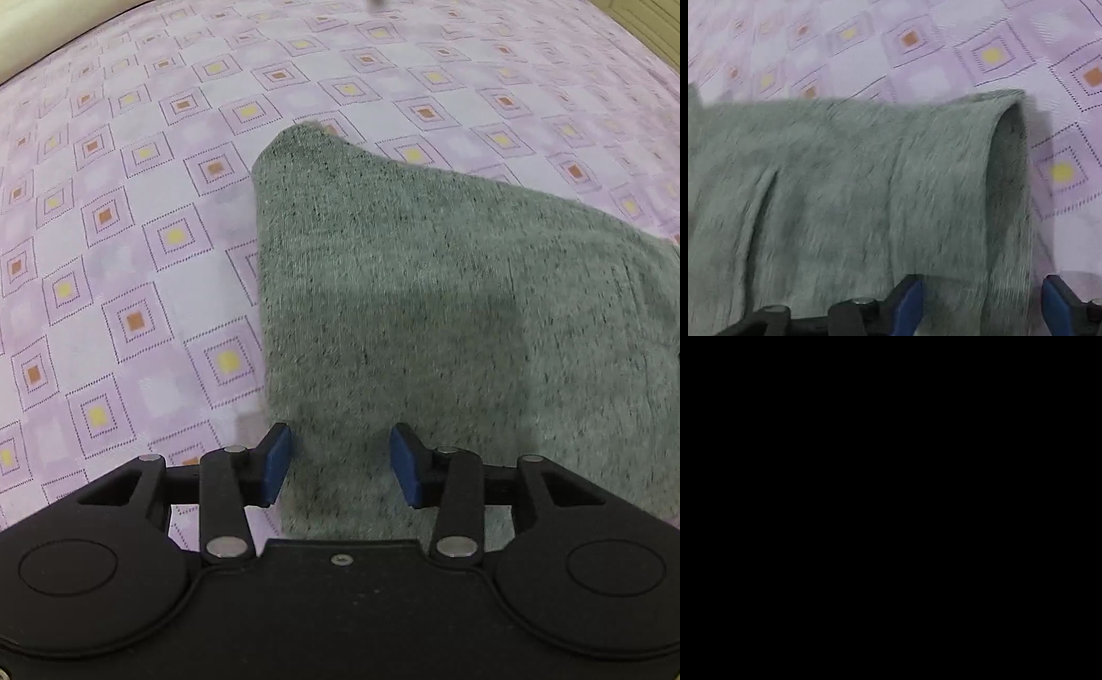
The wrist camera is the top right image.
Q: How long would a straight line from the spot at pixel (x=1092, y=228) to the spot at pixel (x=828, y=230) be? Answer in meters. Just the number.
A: 0.121
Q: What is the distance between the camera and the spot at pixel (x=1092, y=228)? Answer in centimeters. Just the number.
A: 16.2
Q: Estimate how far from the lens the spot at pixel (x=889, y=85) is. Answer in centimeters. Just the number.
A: 24.7
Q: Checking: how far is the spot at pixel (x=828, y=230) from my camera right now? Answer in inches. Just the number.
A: 7.3
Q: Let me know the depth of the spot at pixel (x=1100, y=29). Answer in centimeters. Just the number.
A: 20.1
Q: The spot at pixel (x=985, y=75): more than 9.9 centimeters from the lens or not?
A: yes
